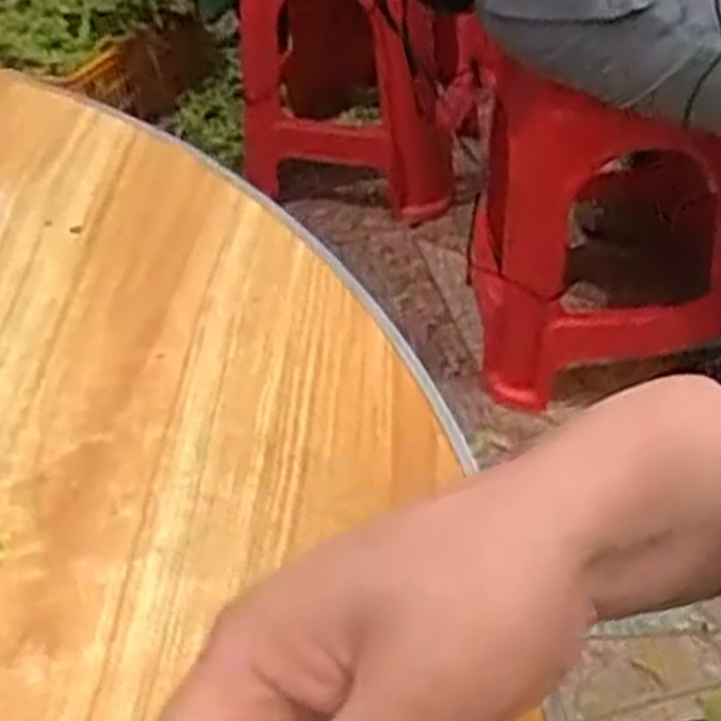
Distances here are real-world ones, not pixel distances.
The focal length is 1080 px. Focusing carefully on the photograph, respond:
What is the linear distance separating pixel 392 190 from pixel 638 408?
155.9 cm

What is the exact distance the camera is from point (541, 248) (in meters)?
1.38

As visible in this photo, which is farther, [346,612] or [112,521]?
[112,521]

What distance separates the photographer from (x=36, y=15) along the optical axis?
6.013 ft

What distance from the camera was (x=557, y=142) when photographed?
1256mm

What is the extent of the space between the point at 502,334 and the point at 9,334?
0.98m

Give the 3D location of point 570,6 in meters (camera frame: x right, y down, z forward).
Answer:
(0.218, -0.360, 1.140)

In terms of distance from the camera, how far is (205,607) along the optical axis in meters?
0.35

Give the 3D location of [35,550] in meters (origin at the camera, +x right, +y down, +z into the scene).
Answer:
(-0.112, 0.067, 0.376)

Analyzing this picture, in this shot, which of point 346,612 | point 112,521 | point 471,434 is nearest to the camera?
point 346,612

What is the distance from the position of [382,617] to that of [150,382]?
0.792 feet

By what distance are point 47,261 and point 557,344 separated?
0.97 meters

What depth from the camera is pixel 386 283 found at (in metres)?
1.66

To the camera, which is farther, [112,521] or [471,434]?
[471,434]

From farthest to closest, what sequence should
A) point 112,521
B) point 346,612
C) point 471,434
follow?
point 471,434 → point 112,521 → point 346,612

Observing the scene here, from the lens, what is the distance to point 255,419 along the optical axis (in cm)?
42.2

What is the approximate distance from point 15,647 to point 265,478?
104mm

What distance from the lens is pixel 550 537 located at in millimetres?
244

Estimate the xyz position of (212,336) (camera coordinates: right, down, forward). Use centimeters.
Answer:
(-6.2, -0.8, 46.2)

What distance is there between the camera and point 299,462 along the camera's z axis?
1.316 ft

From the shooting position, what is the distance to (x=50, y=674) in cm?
33.4

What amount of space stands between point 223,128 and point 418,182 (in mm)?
373
